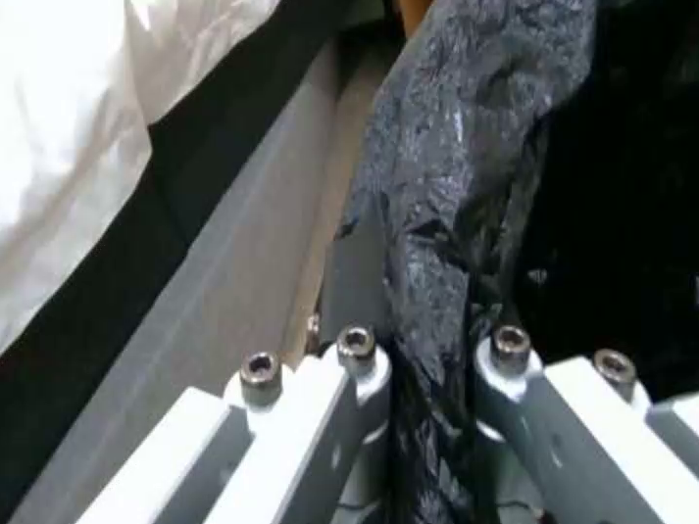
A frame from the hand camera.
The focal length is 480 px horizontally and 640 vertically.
Depth check: is the crinkly black bag at (x=496, y=106) in front of pixel (x=229, y=245) from the camera's point of view?
Yes
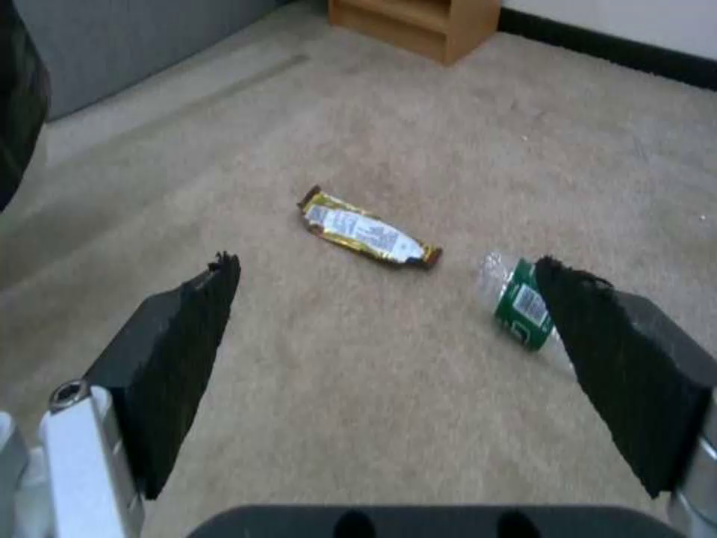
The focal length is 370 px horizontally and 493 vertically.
Depth check: is pixel (x=343, y=54) in front of the yellow-silver snack wrapper at (x=367, y=235) from the camera's point of view?
No
